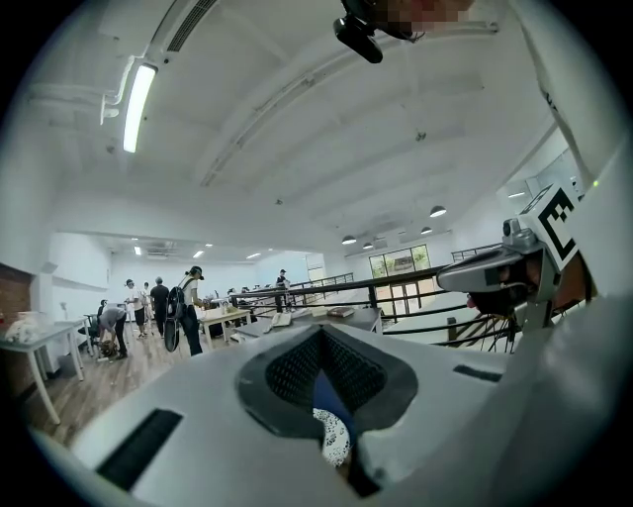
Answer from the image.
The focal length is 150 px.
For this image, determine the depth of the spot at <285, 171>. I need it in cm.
327.3 centimetres
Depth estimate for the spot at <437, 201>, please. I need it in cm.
494.8 centimetres
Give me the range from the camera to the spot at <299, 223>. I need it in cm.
543.0 centimetres
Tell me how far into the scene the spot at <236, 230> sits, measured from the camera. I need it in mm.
3356 millimetres
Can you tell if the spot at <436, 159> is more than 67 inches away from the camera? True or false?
true
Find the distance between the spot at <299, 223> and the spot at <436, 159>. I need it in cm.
482.8 centimetres
